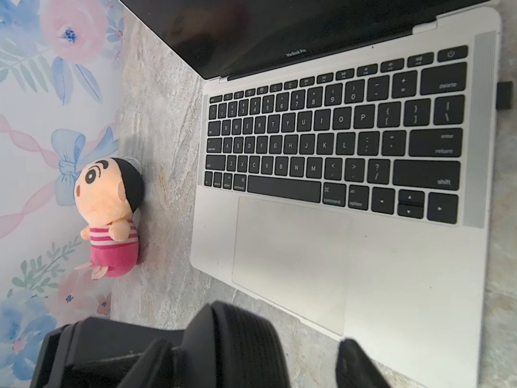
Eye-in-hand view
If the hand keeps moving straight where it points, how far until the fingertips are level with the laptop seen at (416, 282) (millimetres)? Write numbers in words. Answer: One hundred three millimetres.
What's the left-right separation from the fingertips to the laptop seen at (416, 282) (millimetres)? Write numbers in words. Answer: Right one hundred three millimetres.
